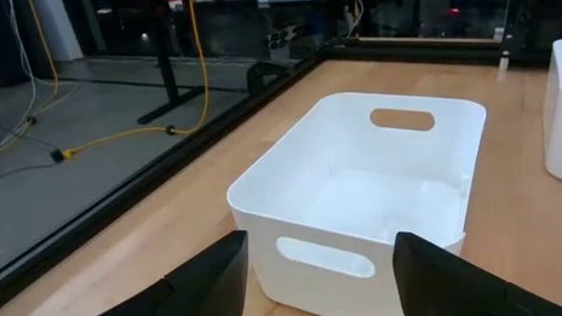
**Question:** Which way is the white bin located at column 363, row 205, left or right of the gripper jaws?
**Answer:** right

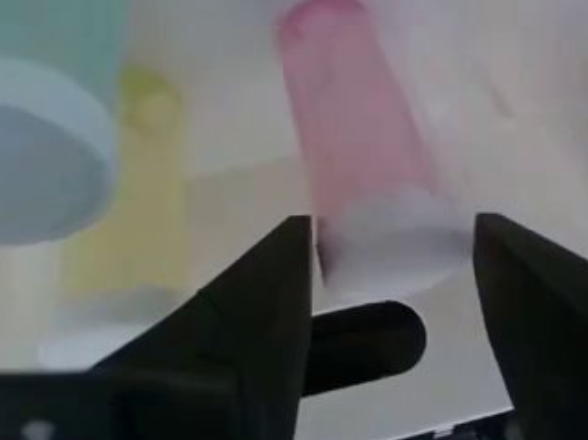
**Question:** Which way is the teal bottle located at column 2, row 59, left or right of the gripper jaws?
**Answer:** left

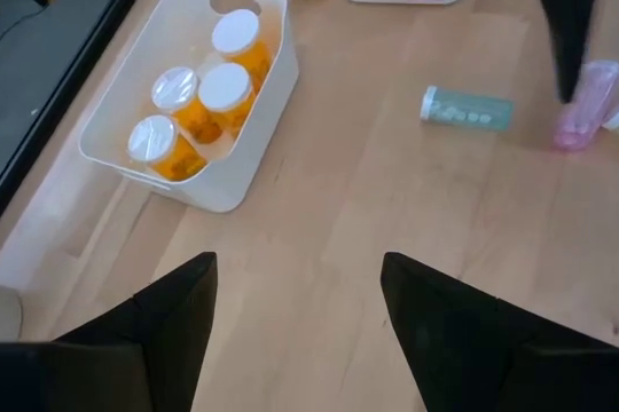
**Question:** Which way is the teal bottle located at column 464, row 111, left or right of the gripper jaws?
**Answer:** right

